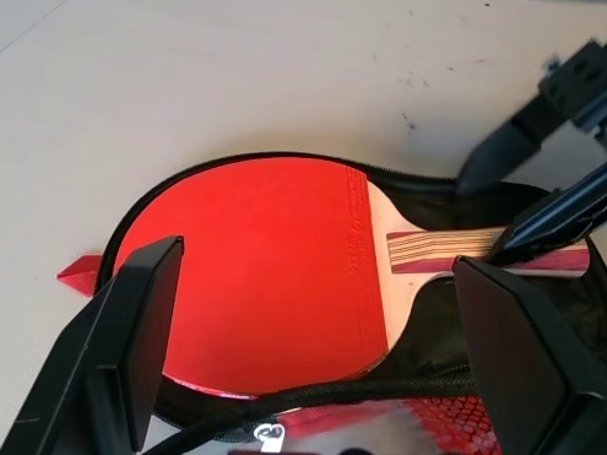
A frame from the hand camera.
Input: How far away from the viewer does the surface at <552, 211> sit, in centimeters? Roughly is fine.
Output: around 24 centimeters
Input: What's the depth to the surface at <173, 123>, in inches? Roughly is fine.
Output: around 14 inches
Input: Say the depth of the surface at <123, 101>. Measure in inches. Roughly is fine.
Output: around 15 inches
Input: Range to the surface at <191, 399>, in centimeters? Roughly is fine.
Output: around 23 centimeters
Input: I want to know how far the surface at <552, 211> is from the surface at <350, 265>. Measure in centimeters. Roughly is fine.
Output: around 10 centimeters
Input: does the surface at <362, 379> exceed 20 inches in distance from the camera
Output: no
